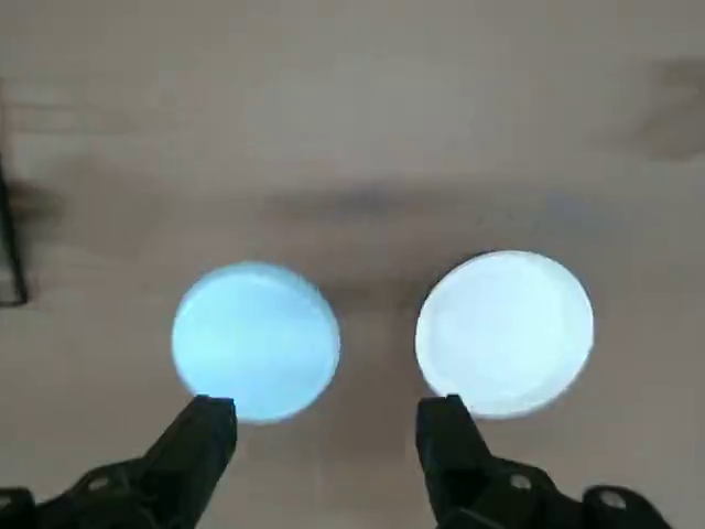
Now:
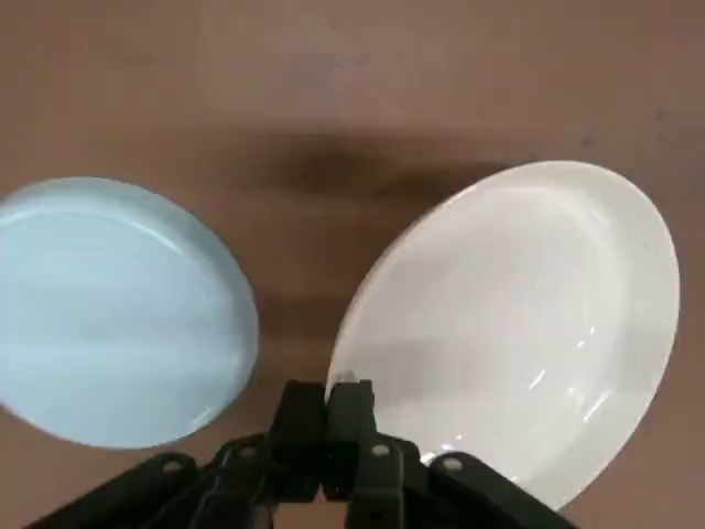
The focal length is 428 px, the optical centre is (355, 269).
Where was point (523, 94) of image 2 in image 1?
[472, 198]
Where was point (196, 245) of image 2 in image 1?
[306, 294]
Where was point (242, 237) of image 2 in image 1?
[327, 288]
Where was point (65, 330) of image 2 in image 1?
[235, 348]
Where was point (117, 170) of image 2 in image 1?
[259, 258]
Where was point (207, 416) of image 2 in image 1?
[313, 395]
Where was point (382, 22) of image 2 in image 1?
[394, 172]
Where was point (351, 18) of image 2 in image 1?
[378, 172]
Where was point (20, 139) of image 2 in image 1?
[210, 247]
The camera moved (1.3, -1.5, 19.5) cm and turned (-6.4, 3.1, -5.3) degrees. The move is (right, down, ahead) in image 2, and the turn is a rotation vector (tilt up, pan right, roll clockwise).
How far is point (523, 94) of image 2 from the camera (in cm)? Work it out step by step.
In image 1: (472, 198)
Lens distortion: small
Corrected for the turn = (472, 198) rotated by (6.4, -3.1, 5.3) degrees = (458, 159)
Disparity in x = 458 − 523 = -65 px
Pixels from centre = 458 − 355 = 103 px
Depth = (focal length × move right − pixels from centre × move ahead) / disparity = (428 × 1.3 − 103 × 19.5) / (-65) = (556.4 − 2008.5) / (-65) = -1452.1 / (-65) = 22.3 cm
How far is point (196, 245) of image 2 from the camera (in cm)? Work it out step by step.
In image 1: (306, 294)
Lens distortion: small
Corrected for the turn = (306, 294) rotated by (6.4, -3.1, 5.3) degrees = (282, 240)
Disparity in x = 282 − 196 = 86 px
Pixels from centre = 282 − 355 = -73 px
Depth = (focal length × move right − pixels from centre × move ahead) / disparity = (428 × 1.3 − (-73) × 19.5) / 86 = (556.4 − (-1423.5)) / 86 = 1979.9 / 86 = 23.0 cm
